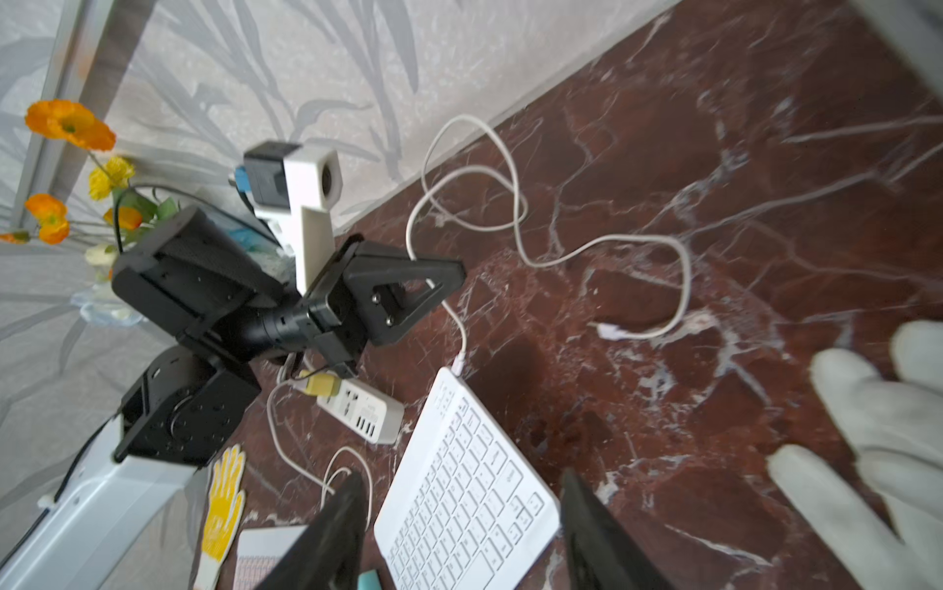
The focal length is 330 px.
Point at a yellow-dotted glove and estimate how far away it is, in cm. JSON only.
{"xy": [227, 500], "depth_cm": 63.3}
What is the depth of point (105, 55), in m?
0.411
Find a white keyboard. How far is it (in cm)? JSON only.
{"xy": [466, 525], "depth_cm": 28.3}
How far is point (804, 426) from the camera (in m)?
0.221
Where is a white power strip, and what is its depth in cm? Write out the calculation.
Position in the image: (365, 408)
Opposite edges: (351, 428), (373, 388)
Size in the image = √((373 - 351)² + (428 - 388)²) = 46 px
Physical size ≈ 5.7 cm
Distance = focal length · physical size / size in the image = 330 · 5.7 / 46 = 40.9 cm
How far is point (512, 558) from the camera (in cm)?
25.0
